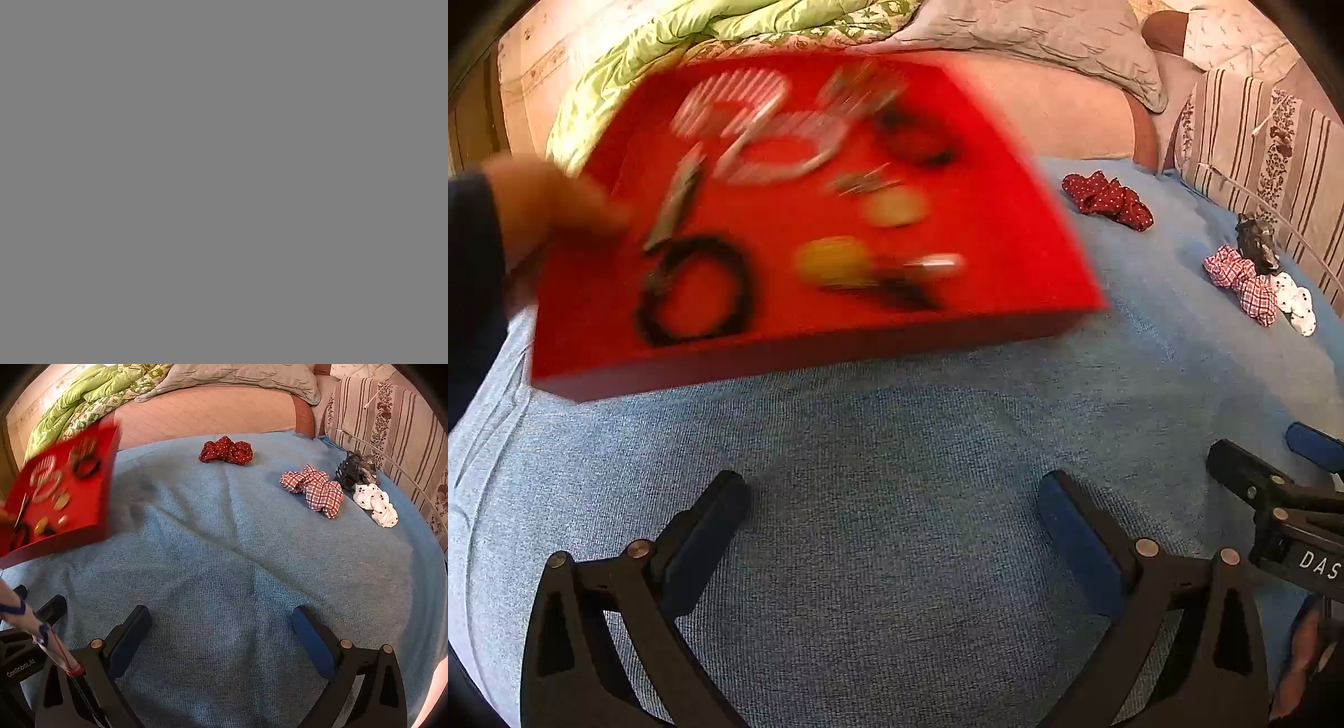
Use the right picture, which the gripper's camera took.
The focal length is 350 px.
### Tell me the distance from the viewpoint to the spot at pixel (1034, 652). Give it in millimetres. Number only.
69

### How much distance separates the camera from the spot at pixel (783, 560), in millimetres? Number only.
93

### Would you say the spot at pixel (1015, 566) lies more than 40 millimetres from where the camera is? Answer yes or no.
Yes

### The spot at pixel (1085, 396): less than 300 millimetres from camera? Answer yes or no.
Yes

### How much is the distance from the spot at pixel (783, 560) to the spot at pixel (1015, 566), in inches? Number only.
2.8

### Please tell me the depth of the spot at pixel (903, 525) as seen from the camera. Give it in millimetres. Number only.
102

